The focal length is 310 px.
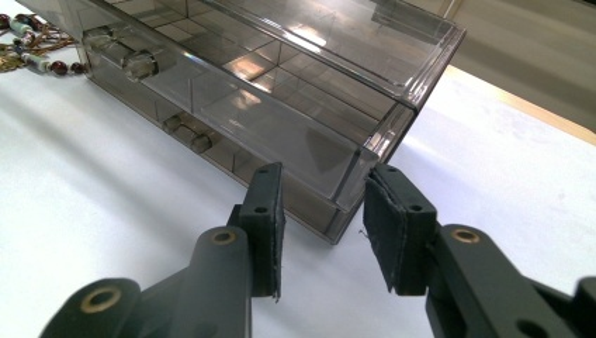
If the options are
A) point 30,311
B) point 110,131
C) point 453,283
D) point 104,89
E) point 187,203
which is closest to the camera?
point 453,283

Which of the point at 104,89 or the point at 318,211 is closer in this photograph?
the point at 318,211

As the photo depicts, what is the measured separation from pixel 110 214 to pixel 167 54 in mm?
94

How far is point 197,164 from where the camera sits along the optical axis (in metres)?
0.206

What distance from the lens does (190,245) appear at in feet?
0.549

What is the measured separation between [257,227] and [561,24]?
1.587 metres

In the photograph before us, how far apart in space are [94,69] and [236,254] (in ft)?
0.764

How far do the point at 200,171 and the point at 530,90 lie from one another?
62.69 inches

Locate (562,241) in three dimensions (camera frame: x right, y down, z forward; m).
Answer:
(0.203, 0.055, 0.230)

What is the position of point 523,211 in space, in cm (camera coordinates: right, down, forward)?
(18.3, 3.4, 24.4)

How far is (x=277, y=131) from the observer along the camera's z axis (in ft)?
0.416

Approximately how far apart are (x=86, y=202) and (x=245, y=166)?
92 millimetres

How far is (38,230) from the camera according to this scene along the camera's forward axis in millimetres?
157

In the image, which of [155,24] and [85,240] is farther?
[155,24]

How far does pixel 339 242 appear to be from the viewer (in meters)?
0.188

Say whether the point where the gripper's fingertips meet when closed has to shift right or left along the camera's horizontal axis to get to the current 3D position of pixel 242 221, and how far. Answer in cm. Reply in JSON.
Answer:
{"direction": "left", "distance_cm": 2.2}

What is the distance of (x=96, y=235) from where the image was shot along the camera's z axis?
16.0 cm

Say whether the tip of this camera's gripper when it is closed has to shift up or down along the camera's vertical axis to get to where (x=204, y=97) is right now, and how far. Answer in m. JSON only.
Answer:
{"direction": "up", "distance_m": 0.044}

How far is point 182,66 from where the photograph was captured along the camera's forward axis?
151 millimetres

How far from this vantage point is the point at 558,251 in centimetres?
22.3

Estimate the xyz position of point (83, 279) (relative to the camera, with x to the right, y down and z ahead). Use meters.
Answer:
(-0.102, 0.053, 0.145)

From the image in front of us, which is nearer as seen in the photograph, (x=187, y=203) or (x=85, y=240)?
(x=85, y=240)

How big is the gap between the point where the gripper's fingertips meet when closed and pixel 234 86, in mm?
58

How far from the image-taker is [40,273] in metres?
0.143

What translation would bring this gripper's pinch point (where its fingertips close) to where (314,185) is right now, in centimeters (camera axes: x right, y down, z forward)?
(-0.2, -0.2, 1.8)

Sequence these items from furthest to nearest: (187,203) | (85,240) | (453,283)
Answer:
(187,203), (85,240), (453,283)

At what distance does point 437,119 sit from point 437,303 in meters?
0.276
